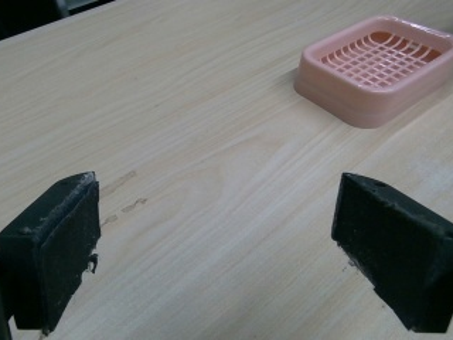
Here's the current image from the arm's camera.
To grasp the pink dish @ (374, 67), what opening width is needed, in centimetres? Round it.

12 cm.

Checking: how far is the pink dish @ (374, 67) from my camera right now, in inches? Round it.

10 in.

